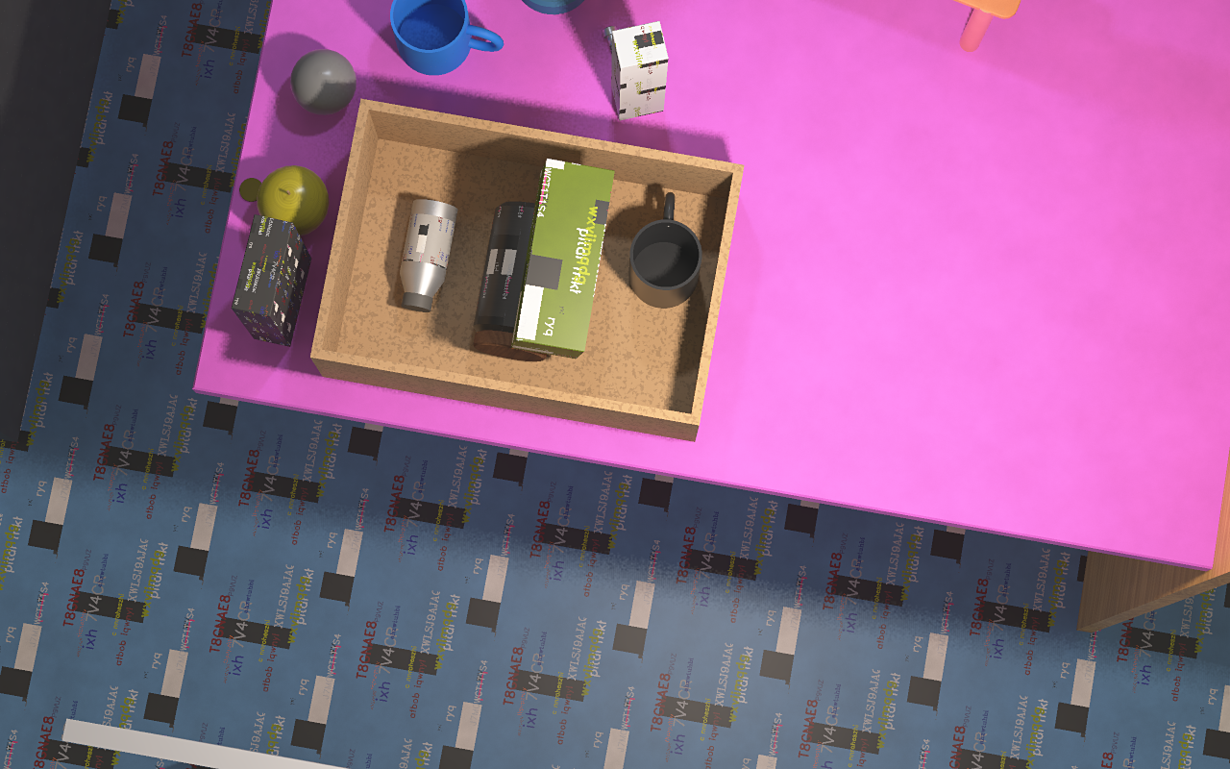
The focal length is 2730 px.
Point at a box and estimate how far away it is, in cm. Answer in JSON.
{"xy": [272, 281], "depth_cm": 258.6}
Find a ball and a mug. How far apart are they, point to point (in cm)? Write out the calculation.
Ball: pixel (323, 82), depth: about 272.6 cm
Mug: pixel (665, 260), depth: about 275.9 cm
Offset across the image: about 38.5 cm
Depth offset = 275.9 - 272.6 = 3.3 cm
Distance = sqrt(offset across the image^2 + depth offset^2) = sqrt(38.5^2 + 3.3^2) = 38.6 cm
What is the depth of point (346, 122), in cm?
278.7
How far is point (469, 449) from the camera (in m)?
3.522
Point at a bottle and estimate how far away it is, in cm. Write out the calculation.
Position in the image: (426, 252)
Opposite edges: (415, 311), (436, 201)
Apparent span = sqrt((436 - 415)^2 + (311 - 201)^2) = 112 px
Actual span: about 11.2 cm
Depth = focal length * actual span / apparent span = 2730 * 11.2 / 112 = 273.0 cm
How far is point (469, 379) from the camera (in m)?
2.625
